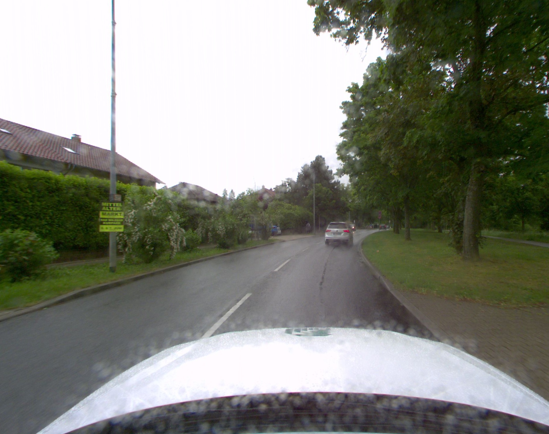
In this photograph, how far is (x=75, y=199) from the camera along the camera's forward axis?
11.8 metres

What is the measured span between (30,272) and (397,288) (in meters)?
8.76

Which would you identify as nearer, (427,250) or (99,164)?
(427,250)

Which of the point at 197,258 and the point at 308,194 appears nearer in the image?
the point at 197,258

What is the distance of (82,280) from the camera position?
23.4ft

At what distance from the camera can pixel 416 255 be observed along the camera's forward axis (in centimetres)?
1134

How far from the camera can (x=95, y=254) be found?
1309 cm

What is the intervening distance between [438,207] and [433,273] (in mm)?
24008

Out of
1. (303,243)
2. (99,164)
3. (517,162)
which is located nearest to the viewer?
(517,162)

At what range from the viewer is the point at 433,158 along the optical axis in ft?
29.5

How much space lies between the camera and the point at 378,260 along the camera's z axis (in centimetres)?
1041

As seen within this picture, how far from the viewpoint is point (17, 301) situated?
5.59 metres

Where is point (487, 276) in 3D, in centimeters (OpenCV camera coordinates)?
(538, 148, 652)

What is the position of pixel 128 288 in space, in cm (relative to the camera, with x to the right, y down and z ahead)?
(-328, 163, 686)

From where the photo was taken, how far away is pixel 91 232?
41.1 ft

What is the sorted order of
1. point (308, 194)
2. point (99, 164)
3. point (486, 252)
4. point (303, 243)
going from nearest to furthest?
1. point (486, 252)
2. point (303, 243)
3. point (99, 164)
4. point (308, 194)

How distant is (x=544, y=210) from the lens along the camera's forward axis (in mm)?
22504

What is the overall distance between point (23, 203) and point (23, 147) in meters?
12.7

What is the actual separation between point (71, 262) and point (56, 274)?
4.01m

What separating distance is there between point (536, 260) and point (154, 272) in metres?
12.4

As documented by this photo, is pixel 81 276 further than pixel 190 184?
No

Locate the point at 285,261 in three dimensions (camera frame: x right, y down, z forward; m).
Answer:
(0.55, 1.75, 11.36)

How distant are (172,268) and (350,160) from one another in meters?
15.4
